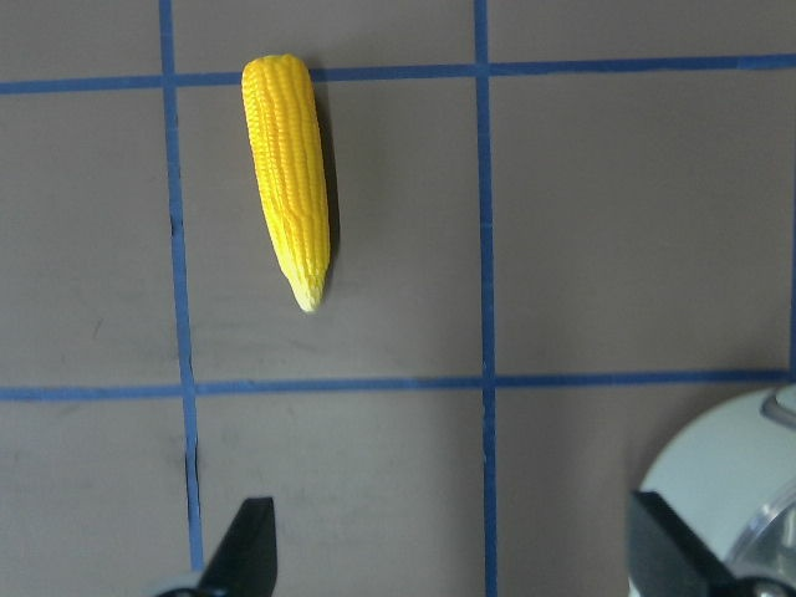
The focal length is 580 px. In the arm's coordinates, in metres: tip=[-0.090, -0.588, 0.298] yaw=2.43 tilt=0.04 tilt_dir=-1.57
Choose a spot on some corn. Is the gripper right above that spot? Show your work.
Corn: at (277, 86)
Spot straight below the gripper: (427, 345)
Offset right in the picture ≈ -0.102 m
Offset up in the picture ≈ 0.189 m
Picture right, in the arm's axes = (cos(yaw), sin(yaw)) = (cos(2.43), sin(2.43)) = (-0.757, 0.653)
Picture up, in the arm's axes = (-sin(yaw), cos(yaw)) = (-0.653, -0.757)
Move = offset right × picture right + offset up × picture up = -0.102 × (-0.757, 0.653) + 0.189 × (-0.653, -0.757) = (-0.046, -0.210) m
Target = tip + move = (-0.090, -0.588) + (-0.046, -0.210) = (-0.136, -0.798) m
Length of the move = √((-0.046)² + (-0.210)²) = 0.215 m
Lined up (within 0.02 m)? 0.215 ≥ 0.02, so no
